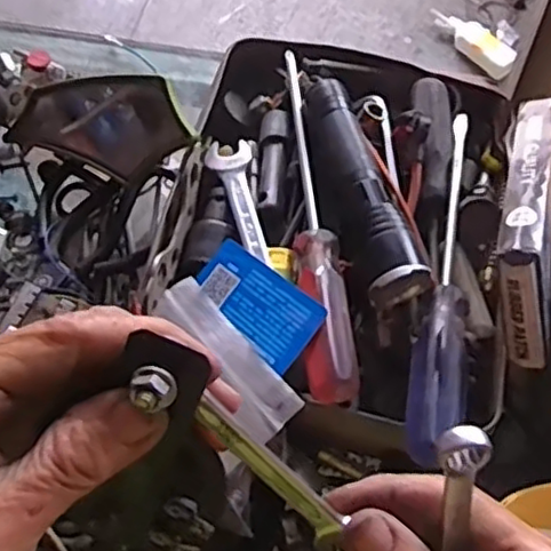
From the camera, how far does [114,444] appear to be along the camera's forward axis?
0.208 meters

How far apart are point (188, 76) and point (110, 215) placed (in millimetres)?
145

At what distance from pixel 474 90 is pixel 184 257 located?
8.74 inches

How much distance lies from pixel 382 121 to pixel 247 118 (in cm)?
9.0

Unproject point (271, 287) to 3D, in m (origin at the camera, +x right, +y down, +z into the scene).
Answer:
(-0.002, 0.006, 0.388)

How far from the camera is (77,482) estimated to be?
20.3cm

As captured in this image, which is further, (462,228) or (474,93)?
(474,93)

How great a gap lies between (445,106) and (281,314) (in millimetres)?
181

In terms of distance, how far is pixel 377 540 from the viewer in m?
0.241

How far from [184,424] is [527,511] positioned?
0.673 feet

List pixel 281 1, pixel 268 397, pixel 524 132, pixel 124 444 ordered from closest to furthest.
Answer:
pixel 124 444
pixel 268 397
pixel 524 132
pixel 281 1

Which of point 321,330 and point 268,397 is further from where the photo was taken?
point 321,330

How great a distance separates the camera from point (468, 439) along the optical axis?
0.220 m

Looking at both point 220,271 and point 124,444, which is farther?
point 220,271

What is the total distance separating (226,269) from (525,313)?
0.524 feet

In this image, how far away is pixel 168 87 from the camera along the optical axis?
17.18 inches

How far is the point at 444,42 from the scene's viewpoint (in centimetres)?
195.4

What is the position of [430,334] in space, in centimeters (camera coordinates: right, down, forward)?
(7.7, 2.9, 36.1)

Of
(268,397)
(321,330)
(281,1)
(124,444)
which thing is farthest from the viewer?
(281,1)

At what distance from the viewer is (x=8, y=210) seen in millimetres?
488

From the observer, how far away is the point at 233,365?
0.324 meters

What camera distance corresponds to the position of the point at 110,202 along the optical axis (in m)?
0.481

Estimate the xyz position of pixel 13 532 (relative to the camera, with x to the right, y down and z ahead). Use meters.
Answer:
(-0.070, 0.069, 0.193)
